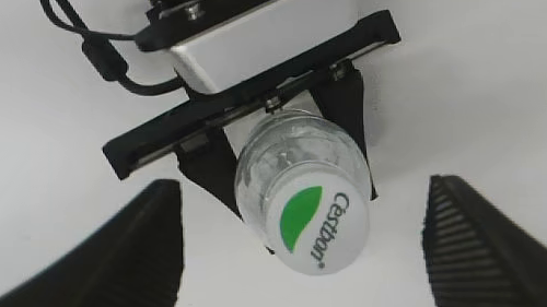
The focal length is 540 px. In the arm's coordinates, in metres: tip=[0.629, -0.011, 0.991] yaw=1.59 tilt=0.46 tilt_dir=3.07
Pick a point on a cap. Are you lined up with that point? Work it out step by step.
Cap: at (319, 229)
Spot straight below the gripper: (301, 196)
Gap right in the picture ≈ 0.005 m
Gap up in the picture ≈ -0.010 m
Picture right, in the arm's axes = (cos(yaw), sin(yaw)) = (cos(1.59), sin(1.59)) = (-0.019, 1.000)
Picture up, in the arm's axes = (-sin(yaw), cos(yaw)) = (-1.000, -0.019)
Move = gap right × picture right + gap up × picture up = 0.005 × (-0.019, 1.000) + (-0.010) × (-1.000, -0.019) = (0.010, 0.005) m
New position = tip + move = (0.629, -0.011) + (0.010, 0.005) = (0.639, -0.006) m
Length of the move = √(0.010² + 0.005²) = 0.011 m
Lined up (within 0.02 m)? 0.011 < 0.02, so yes
